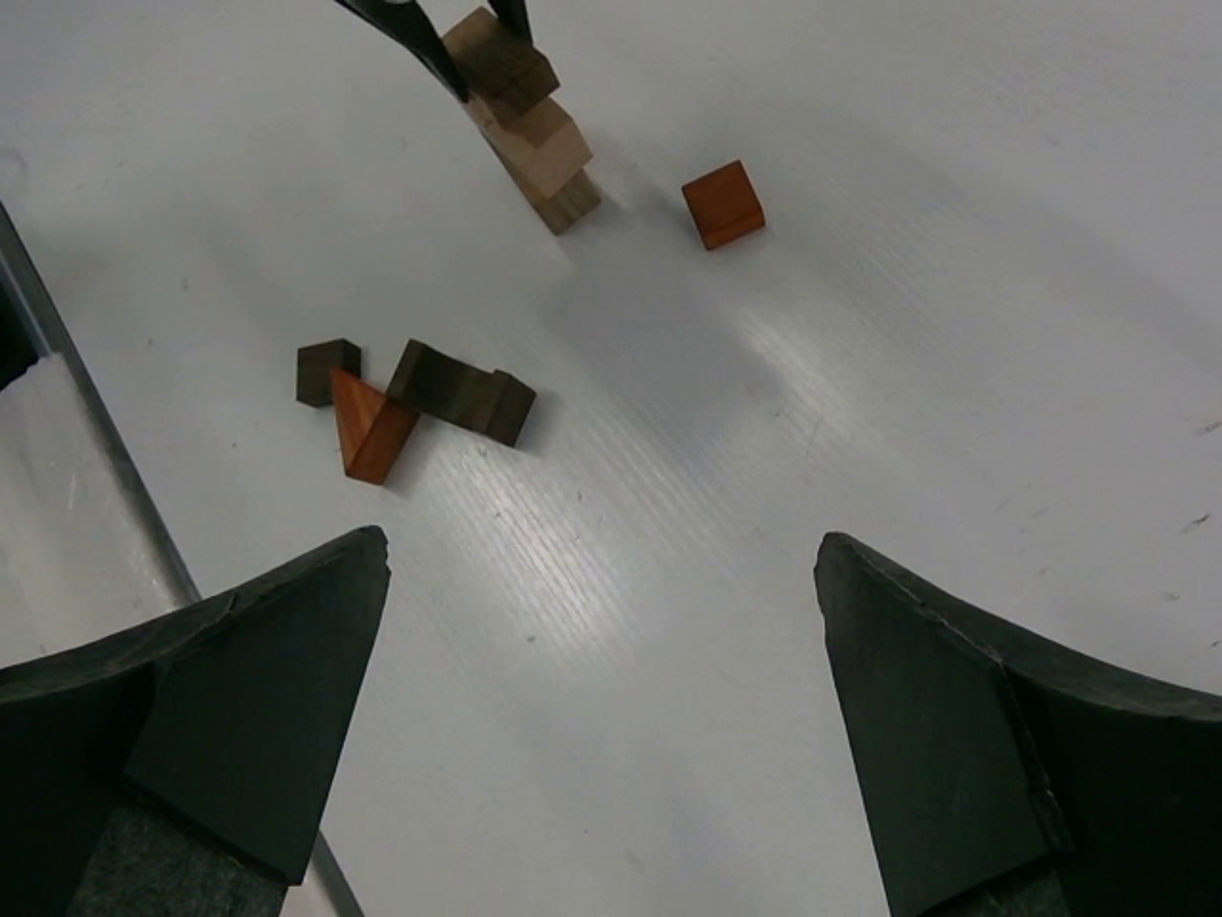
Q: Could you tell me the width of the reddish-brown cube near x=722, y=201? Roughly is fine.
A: 3 cm
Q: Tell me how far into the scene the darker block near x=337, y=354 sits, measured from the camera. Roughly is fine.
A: 39 cm
